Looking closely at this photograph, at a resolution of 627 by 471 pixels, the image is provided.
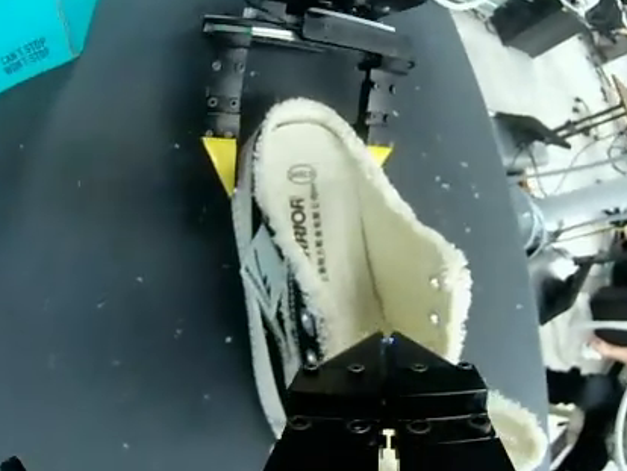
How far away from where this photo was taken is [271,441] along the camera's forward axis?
0.187 metres

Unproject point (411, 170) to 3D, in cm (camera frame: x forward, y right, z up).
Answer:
(25.5, 8.1, 5.5)

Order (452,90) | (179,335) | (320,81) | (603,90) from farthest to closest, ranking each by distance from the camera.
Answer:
(603,90) > (452,90) > (320,81) > (179,335)

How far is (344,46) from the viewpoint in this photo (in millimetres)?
161

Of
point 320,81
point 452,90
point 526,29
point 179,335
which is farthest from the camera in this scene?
point 526,29

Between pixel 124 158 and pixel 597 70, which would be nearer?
pixel 124 158

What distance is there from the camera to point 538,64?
1800 millimetres

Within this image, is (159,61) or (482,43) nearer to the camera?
(159,61)

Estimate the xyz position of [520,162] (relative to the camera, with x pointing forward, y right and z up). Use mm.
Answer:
(973, 745, 268)

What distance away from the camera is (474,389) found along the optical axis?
0.067 metres

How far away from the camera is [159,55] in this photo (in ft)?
0.642

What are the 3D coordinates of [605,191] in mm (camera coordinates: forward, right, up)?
(638, 833, 124)

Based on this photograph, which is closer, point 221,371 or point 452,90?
point 221,371

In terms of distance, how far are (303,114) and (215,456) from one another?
228mm

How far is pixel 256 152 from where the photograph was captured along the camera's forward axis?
0.163m

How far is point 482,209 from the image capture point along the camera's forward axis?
0.280m

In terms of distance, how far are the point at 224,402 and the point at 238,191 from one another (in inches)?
5.19

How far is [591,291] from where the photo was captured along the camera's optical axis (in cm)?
147.3

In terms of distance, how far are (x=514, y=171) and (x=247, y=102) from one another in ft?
3.489

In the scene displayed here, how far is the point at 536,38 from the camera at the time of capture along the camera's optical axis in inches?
56.73

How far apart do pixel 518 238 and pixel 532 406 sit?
209 mm

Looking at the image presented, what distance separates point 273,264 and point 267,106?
0.126 meters

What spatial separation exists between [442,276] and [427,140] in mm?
180
